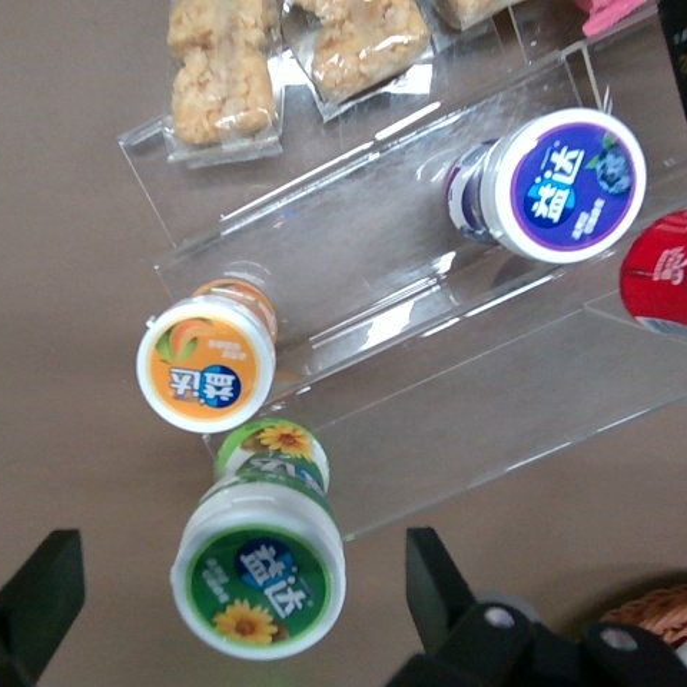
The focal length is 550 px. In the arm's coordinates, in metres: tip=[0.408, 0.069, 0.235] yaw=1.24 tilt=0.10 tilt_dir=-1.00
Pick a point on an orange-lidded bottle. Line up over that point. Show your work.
Orange-lidded bottle: at (208, 375)
Spot straight below the gripper: (256, 505)
Gap right in the picture ≈ -0.025 m
Gap up in the picture ≈ 0.027 m
Picture right, in the arm's axes = (cos(yaw), sin(yaw)) = (cos(1.24), sin(1.24)) = (0.325, 0.946)
Picture up, in the arm's axes = (-sin(yaw), cos(yaw)) = (-0.946, 0.325)
Move = gap right × picture right + gap up × picture up = -0.025 × (0.325, 0.946) + 0.027 × (-0.946, 0.325) = (-0.034, -0.015) m
Goal = tip + move = (0.408, 0.069) + (-0.034, -0.015) = (0.374, 0.054) m
Distance to move = √((-0.034)² + (-0.015)²) = 0.037 m
Lined up to begin with (within 0.02 m)? 0.037 ≥ 0.02, so no
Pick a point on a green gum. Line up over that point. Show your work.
Green gum: at (259, 574)
Spot straight below the gripper: (256, 505)
Gap right in the picture ≈ 0.001 m
Gap up in the picture ≈ -0.021 m
Picture right, in the arm's axes = (cos(yaw), sin(yaw)) = (cos(1.24), sin(1.24)) = (0.325, 0.946)
Picture up, in the arm's axes = (-sin(yaw), cos(yaw)) = (-0.946, 0.325)
Move = gap right × picture right + gap up × picture up = 0.001 × (0.325, 0.946) + (-0.021) × (-0.946, 0.325) = (0.020, -0.006) m
Goal = tip + move = (0.408, 0.069) + (0.020, -0.006) = (0.428, 0.063) m
Distance to move = √(0.020² + (-0.006)²) = 0.021 m
Lined up to begin with (within 0.02 m)? 0.021 ≥ 0.02, so no
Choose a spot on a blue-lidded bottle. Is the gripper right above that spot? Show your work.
Blue-lidded bottle: at (571, 185)
Spot straight below the gripper: (256, 505)
Gap right in the picture ≈ 0.111 m
Gap up in the picture ≈ 0.097 m
Picture right, in the arm's axes = (cos(yaw), sin(yaw)) = (cos(1.24), sin(1.24)) = (0.325, 0.946)
Picture up, in the arm's axes = (-sin(yaw), cos(yaw)) = (-0.946, 0.325)
Move = gap right × picture right + gap up × picture up = 0.111 × (0.325, 0.946) + 0.097 × (-0.946, 0.325) = (-0.056, 0.137) m
Goal = tip + move = (0.408, 0.069) + (-0.056, 0.137) = (0.352, 0.206) m
Distance to move = √((-0.056)² + 0.137²) = 0.148 m
Lined up (within 0.02 m)? 0.148 ≥ 0.02, so no
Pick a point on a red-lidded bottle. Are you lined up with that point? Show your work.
Red-lidded bottle: at (679, 274)
Spot straight below the gripper: (256, 505)
Gap right in the picture ≈ 0.147 m
Gap up in the picture ≈ 0.065 m
Picture right, in the arm's axes = (cos(yaw), sin(yaw)) = (cos(1.24), sin(1.24)) = (0.325, 0.946)
Picture up, in the arm's axes = (-sin(yaw), cos(yaw)) = (-0.946, 0.325)
Move = gap right × picture right + gap up × picture up = 0.147 × (0.325, 0.946) + 0.065 × (-0.946, 0.325) = (-0.014, 0.160) m
Goal = tip + move = (0.408, 0.069) + (-0.014, 0.160) = (0.394, 0.229) m
Distance to move = √((-0.014)² + 0.160²) = 0.161 m
Lined up (within 0.02 m)? 0.161 ≥ 0.02, so no
